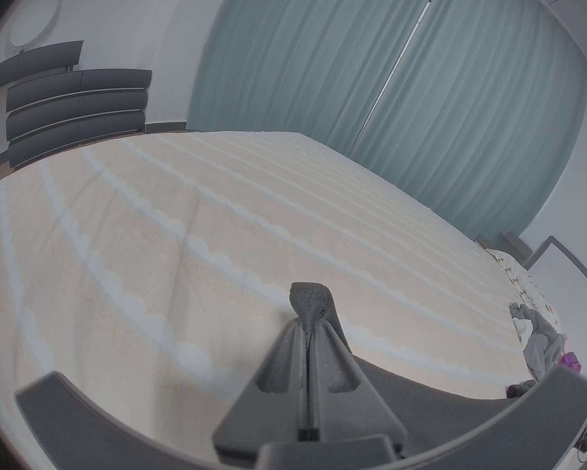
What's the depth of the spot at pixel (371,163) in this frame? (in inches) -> 47.3 in
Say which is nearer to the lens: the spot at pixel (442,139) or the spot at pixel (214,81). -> the spot at pixel (442,139)
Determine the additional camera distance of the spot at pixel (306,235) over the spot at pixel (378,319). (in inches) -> 2.7 in
